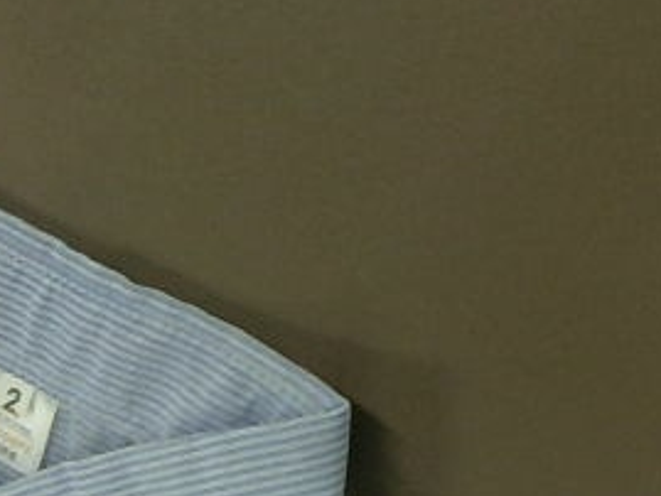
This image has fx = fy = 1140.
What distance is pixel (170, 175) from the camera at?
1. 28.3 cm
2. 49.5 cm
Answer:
1.
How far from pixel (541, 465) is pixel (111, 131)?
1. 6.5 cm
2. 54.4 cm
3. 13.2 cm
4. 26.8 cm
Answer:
3.
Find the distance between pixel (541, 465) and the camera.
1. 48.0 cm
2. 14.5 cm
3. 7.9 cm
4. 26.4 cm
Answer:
4.
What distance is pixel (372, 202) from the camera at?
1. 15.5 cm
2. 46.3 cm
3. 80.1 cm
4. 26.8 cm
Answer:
4.
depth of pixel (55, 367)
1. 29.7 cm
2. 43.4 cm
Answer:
1.
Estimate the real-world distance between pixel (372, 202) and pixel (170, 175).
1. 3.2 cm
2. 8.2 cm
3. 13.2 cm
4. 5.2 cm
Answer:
4.
